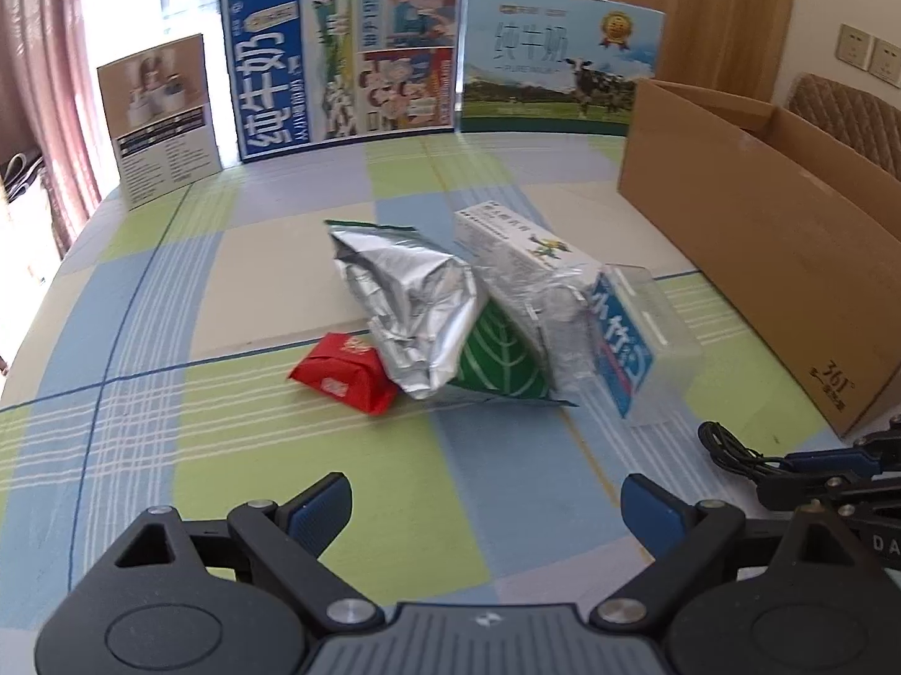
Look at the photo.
Splitting the image down the middle and listing items per half, on which half's list, left or right, does the open cardboard box at (776, 239) not appear?
Left.

When the open cardboard box at (776, 239) is dragged toward the photo's centre, which side of it leads, right or left?
Left.

